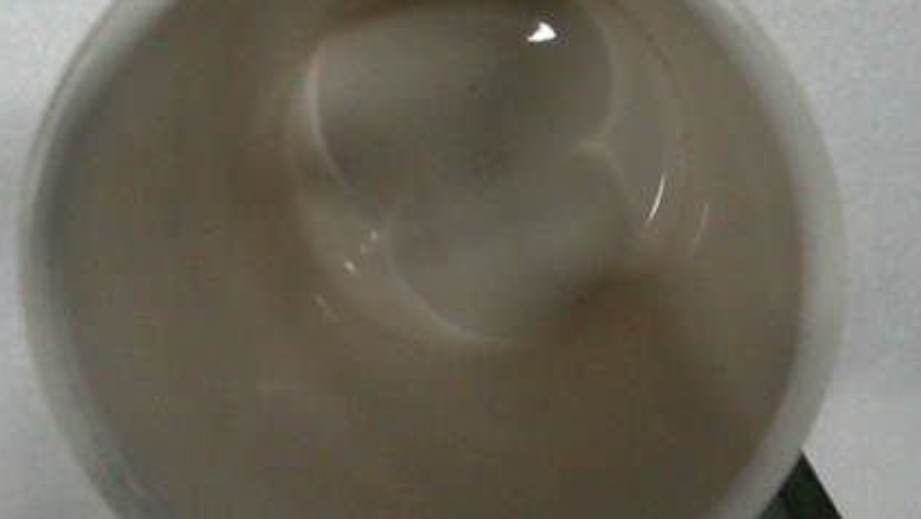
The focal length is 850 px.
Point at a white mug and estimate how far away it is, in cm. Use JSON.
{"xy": [434, 252], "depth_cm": 17.9}
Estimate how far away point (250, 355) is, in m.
0.141
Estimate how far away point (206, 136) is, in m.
0.148
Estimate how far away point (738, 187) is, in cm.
17.6
